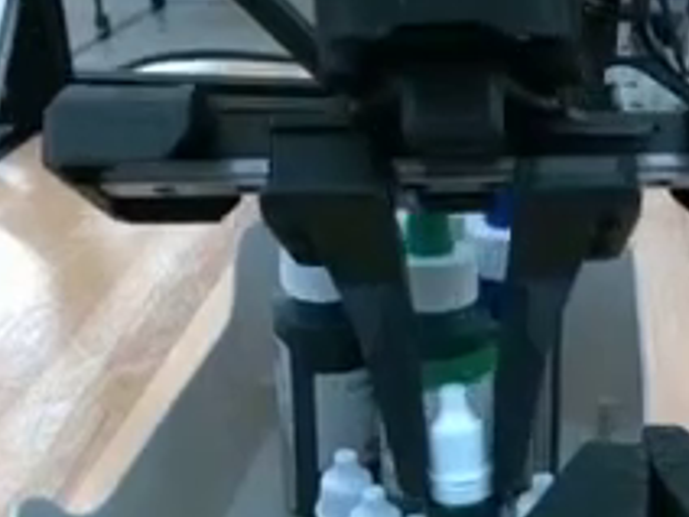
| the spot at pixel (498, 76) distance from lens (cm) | 22.9 |
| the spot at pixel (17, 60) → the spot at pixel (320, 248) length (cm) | 55.2 |
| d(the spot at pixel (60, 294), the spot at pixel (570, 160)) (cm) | 34.2 |
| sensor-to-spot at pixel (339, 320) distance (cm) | 31.9 |
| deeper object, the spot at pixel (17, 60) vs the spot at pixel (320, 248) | spot at pixel (17, 60) |
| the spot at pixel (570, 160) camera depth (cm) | 24.0 |
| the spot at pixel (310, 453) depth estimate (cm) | 33.6 |
